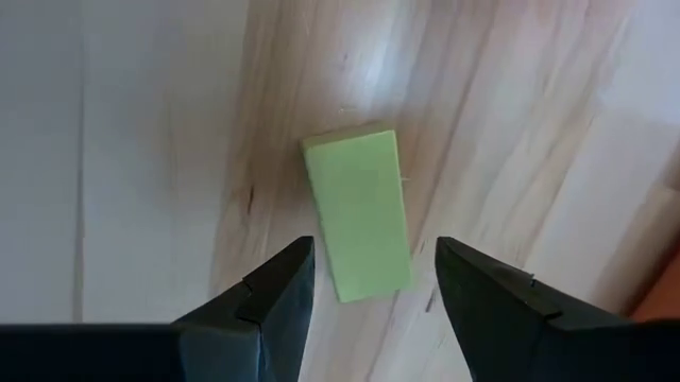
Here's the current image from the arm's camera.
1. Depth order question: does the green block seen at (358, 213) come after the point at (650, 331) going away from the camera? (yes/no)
Yes
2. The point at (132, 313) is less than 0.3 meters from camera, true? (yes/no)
Yes
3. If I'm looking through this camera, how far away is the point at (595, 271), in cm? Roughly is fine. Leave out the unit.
16
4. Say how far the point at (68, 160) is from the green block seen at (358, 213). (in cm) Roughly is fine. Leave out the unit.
9
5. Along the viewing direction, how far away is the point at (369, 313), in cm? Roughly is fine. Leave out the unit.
15
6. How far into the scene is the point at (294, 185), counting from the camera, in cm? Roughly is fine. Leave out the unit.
12
